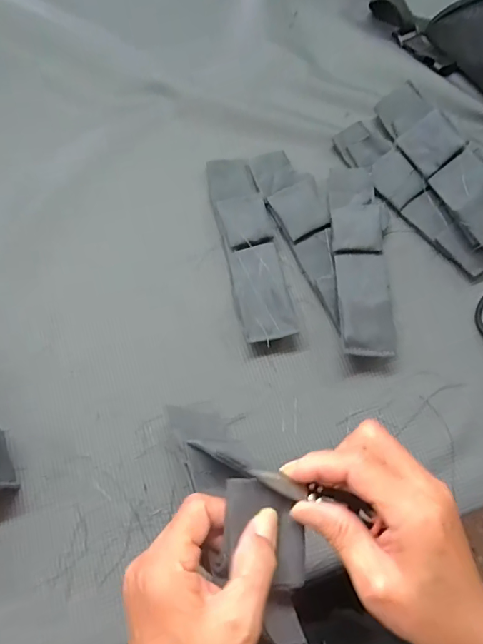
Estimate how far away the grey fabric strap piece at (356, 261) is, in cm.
42.6
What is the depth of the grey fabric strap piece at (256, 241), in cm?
43.4
